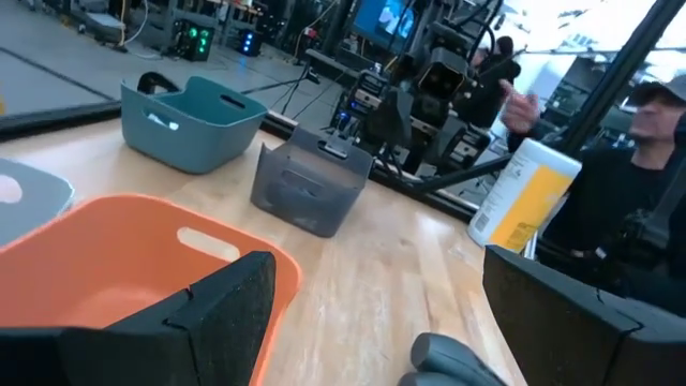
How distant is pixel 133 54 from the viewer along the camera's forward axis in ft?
12.951

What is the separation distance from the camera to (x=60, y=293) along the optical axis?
0.214m

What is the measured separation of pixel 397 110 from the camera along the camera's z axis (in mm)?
395

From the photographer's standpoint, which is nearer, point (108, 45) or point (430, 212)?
point (430, 212)

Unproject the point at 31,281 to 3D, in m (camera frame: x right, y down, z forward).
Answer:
(-0.171, 0.046, 0.187)

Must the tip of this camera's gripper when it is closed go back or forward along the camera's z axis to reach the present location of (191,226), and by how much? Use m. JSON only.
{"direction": "forward", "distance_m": 0.145}

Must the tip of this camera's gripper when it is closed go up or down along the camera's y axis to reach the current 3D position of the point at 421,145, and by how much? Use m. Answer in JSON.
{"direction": "up", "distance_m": 0.085}

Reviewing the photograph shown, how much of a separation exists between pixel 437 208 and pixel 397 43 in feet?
2.775

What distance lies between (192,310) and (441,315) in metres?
0.395

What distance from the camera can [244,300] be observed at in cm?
8.1

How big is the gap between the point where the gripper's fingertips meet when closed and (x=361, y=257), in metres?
0.352

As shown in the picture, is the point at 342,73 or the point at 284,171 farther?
the point at 342,73

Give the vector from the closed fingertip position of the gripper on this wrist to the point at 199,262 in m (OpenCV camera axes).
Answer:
(-0.121, 0.031, 0.153)

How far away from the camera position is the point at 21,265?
6.99 inches

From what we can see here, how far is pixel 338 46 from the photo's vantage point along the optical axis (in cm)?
133.4

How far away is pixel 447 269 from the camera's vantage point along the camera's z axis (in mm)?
526

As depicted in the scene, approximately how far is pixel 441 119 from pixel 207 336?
1.361ft

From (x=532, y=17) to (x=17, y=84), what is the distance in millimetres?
4176

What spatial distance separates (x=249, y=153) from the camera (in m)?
0.601

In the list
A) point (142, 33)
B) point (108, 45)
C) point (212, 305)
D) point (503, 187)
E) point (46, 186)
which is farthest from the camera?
point (142, 33)

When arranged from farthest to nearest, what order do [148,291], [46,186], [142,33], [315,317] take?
1. [142,33]
2. [315,317]
3. [148,291]
4. [46,186]

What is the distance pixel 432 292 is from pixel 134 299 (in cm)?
33.7

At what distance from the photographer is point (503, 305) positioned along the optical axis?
3.69 inches

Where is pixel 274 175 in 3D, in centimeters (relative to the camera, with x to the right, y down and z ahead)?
(-8.9, -2.7, 43.3)

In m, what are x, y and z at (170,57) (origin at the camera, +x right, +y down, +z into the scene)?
(-2.241, -1.785, 4.409)

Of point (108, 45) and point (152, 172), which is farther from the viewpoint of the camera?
point (108, 45)

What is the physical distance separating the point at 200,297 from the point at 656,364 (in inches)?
3.10
